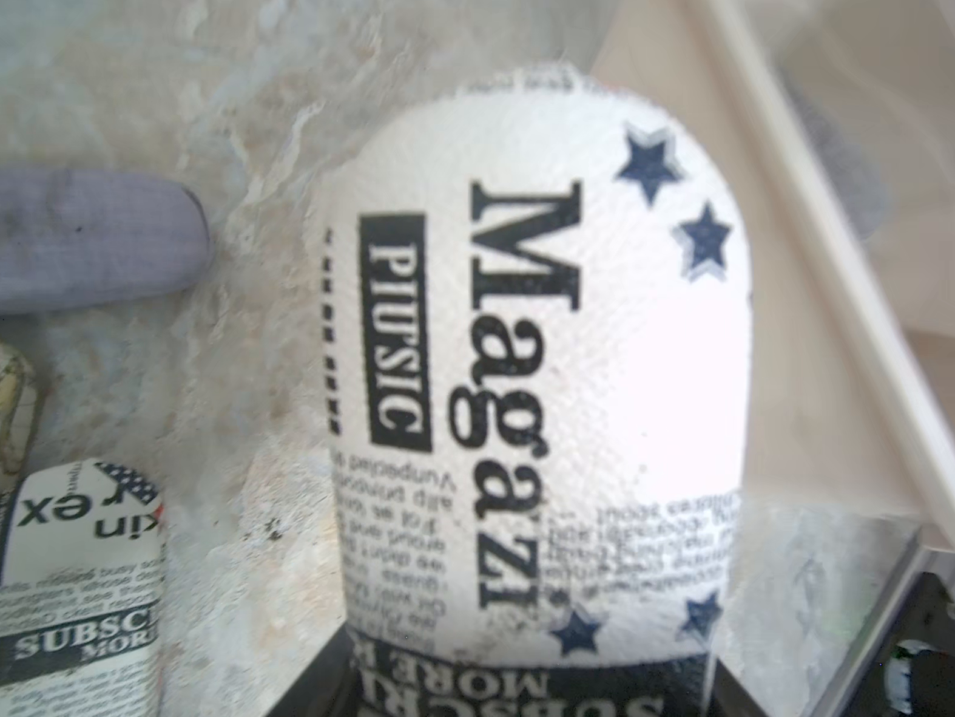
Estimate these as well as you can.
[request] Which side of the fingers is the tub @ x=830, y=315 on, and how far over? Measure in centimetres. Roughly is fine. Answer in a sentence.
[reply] Relative to the jaws, the side-to-side position of the tub @ x=830, y=315 is 13 centimetres right.
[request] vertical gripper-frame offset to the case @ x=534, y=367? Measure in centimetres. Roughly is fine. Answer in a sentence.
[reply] For the arm to point straight at the case @ x=534, y=367, its up/down shift in the gripper's own frame is 6 centimetres up.
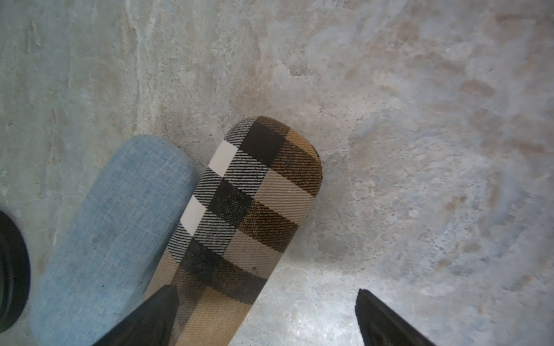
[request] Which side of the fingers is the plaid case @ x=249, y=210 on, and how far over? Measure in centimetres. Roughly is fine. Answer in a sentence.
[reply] Relative to the jaws, the side-to-side position of the plaid case @ x=249, y=210 is 1 centimetre left.
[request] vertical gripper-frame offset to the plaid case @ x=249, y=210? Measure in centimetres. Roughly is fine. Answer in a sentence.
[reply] For the arm to point straight at the plaid case @ x=249, y=210, its up/down shift in the gripper's own frame is 3 centimetres up.
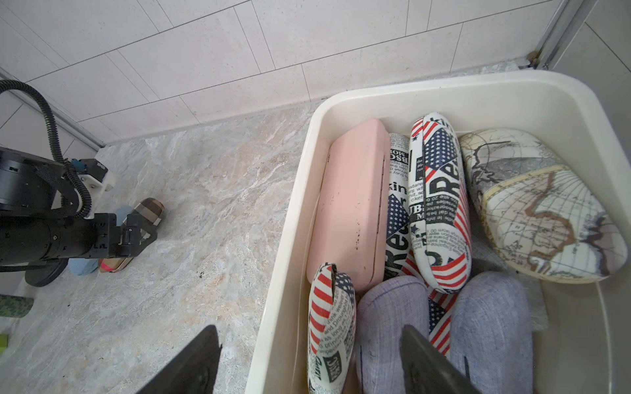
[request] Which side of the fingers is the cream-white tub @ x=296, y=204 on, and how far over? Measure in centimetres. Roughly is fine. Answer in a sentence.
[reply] Relative to the jaws, the side-to-side position of the cream-white tub @ x=296, y=204 is 1 centimetre left.
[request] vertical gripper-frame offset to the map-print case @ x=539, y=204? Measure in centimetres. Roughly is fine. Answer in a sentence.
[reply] For the arm to point straight at the map-print case @ x=539, y=204, its up/down shift in the gripper's own frame is 2 centimetres up.
